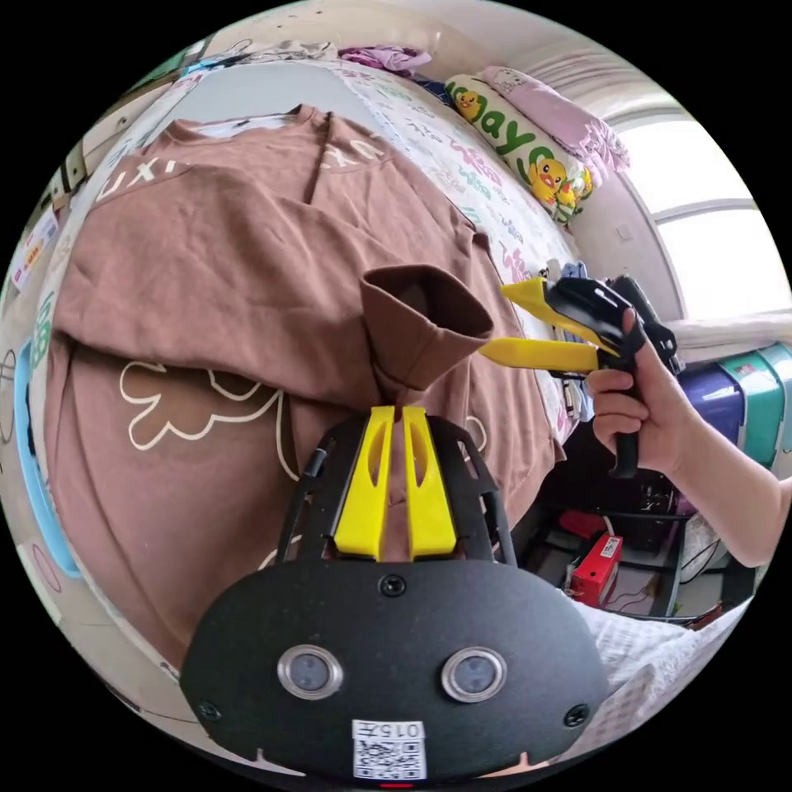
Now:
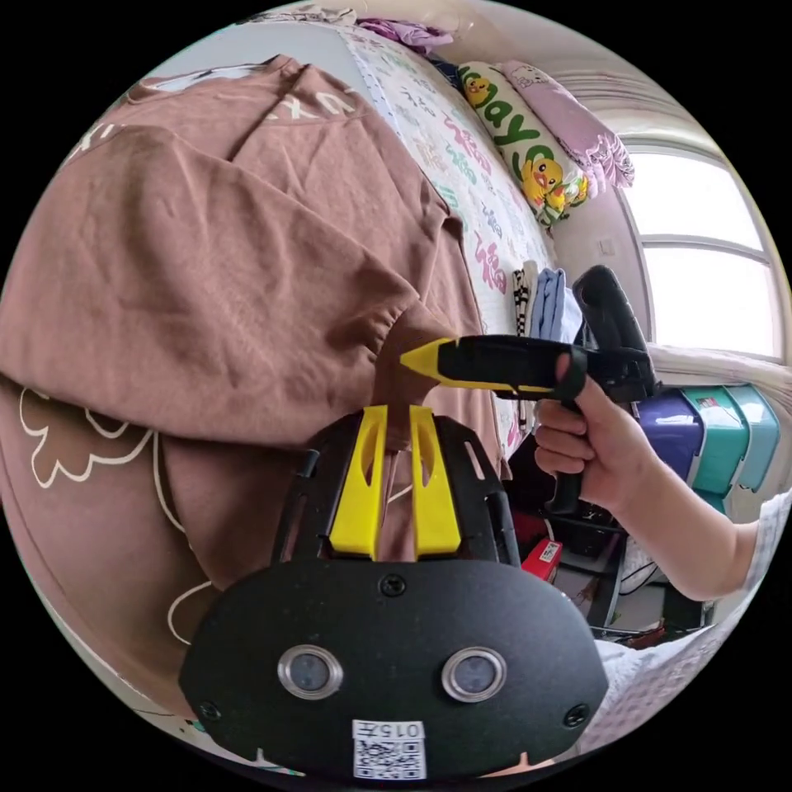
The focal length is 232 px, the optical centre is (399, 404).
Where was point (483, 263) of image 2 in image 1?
[511, 268]
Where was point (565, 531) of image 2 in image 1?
[626, 527]
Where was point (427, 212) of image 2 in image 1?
[458, 232]
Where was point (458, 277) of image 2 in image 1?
[492, 282]
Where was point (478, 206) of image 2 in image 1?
[497, 219]
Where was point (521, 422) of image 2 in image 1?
[568, 409]
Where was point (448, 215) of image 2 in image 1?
[475, 232]
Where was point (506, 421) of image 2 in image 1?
[554, 406]
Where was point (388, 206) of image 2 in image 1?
[429, 232]
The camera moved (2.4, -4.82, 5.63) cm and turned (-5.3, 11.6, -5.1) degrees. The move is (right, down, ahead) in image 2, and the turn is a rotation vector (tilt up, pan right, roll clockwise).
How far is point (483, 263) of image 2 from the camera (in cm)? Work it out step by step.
Same point in image 1: (511, 268)
Lens distortion: too large to triangulate
Depth by eye: about 38.0 cm
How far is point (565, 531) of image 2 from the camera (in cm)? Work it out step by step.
Same point in image 1: (626, 527)
Lens distortion: too large to triangulate
Depth by eye: about 93.2 cm
